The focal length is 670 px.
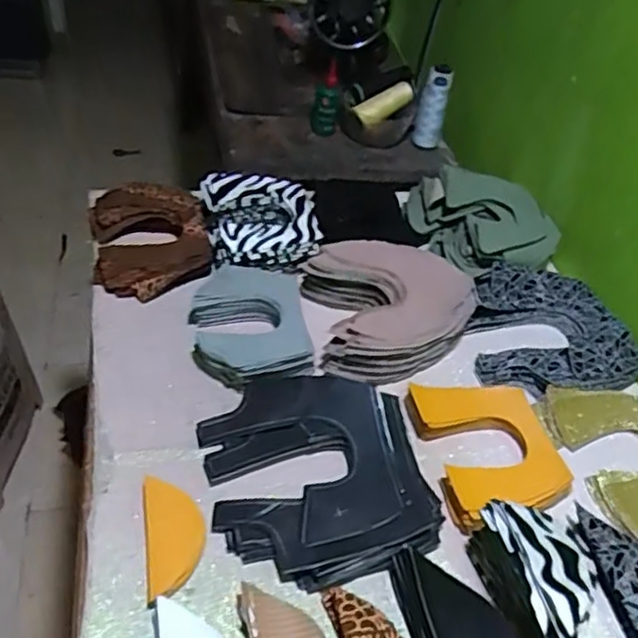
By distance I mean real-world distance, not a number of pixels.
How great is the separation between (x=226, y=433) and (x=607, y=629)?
1.200 ft

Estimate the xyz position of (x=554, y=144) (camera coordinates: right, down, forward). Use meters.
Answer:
(0.317, -0.235, 0.904)

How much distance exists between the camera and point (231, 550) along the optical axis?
1.805 feet

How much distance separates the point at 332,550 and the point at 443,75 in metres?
0.769

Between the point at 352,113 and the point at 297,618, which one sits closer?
the point at 297,618

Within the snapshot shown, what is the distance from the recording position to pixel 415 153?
107.5cm

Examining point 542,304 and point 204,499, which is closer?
point 204,499

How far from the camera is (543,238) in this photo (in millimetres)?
840

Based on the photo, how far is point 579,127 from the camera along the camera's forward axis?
2.819 feet

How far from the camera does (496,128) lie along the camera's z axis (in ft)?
3.546

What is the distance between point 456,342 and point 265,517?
0.317 metres

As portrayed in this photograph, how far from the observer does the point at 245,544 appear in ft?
1.807

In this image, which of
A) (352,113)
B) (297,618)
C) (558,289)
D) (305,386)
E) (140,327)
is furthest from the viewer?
(352,113)

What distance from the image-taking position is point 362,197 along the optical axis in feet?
3.104

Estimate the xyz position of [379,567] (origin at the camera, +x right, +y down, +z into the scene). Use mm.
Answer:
(50, 207, 553)

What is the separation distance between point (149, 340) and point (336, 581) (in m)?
0.332

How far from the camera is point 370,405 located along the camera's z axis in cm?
63.9

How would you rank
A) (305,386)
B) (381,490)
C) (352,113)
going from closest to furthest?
(381,490), (305,386), (352,113)

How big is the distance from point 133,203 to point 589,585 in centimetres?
64.2

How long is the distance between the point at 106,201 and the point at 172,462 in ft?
1.254

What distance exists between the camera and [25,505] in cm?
131.4

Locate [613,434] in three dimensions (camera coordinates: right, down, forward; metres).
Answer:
(0.305, 0.119, 0.690)

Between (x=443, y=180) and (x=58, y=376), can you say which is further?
(x=58, y=376)
